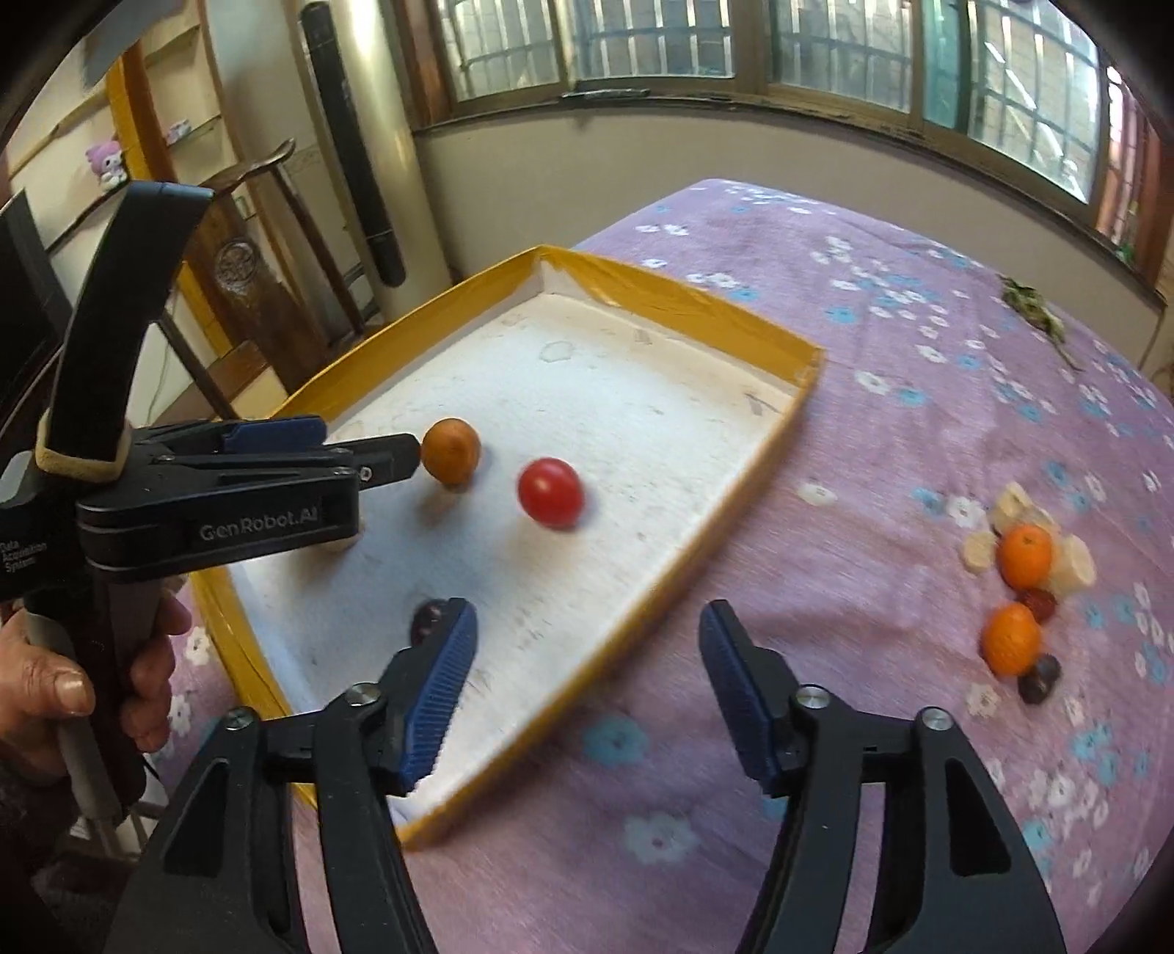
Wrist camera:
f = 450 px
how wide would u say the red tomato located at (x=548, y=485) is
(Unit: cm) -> About 2.9 centimeters.
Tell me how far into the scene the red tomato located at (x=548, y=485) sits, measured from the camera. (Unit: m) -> About 0.198 meters.
